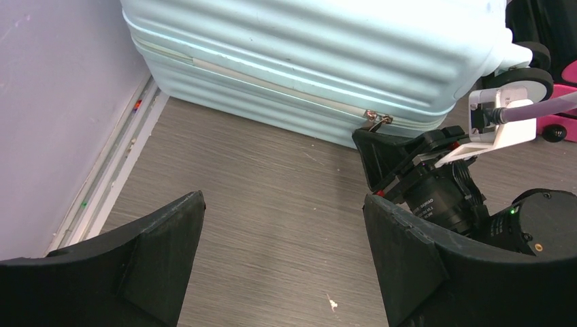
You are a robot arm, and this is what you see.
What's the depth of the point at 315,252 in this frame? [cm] Close to 40.1 cm.
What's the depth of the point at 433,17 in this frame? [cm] Close to 25.0 cm.
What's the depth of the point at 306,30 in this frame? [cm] Close to 27.4 cm.
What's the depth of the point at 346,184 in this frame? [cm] Close to 44.4 cm.
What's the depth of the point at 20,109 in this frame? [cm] Close to 31.9 cm.
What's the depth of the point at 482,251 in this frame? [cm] Close to 7.6 cm.
